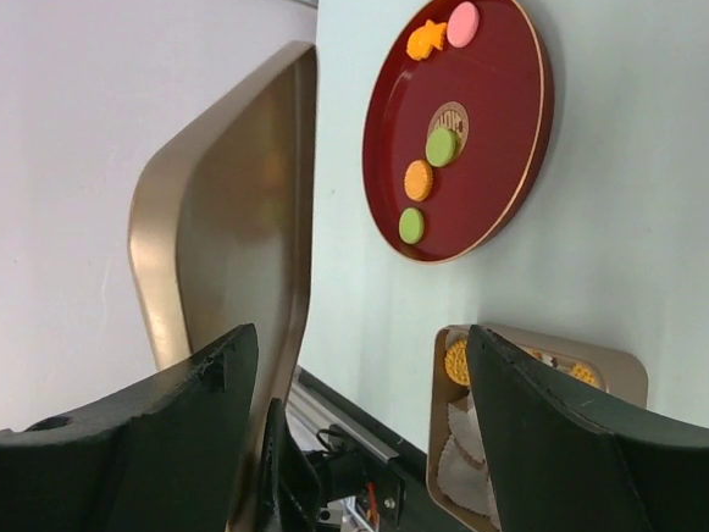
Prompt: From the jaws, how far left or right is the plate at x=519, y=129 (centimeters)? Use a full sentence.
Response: Laterally, the plate at x=519, y=129 lies away from the gripper tips by 14.9 cm to the right.

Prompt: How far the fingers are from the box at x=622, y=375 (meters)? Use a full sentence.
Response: The gap from the gripper tips to the box at x=622, y=375 is around 0.276 m.

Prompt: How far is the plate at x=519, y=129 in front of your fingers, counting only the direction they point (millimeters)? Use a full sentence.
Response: The forward offset of the plate at x=519, y=129 from the gripper's fingertips along the gripper's pointing direction is 316 mm.

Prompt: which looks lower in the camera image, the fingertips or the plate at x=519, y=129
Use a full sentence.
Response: The fingertips are lower in the camera image.

